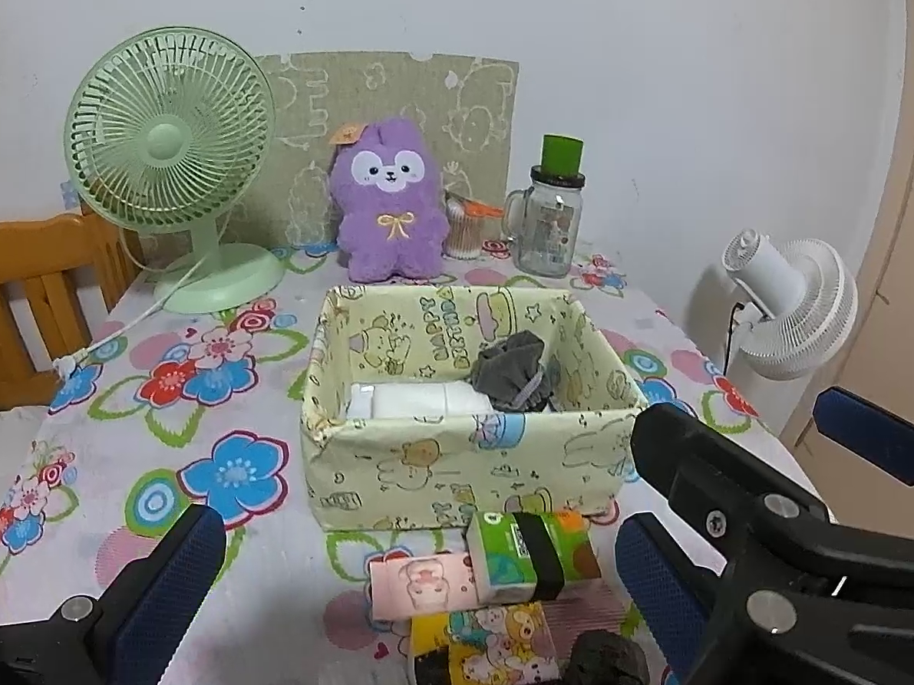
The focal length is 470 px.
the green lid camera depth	0.527 m
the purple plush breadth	0.127 m
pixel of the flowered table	[167, 422]
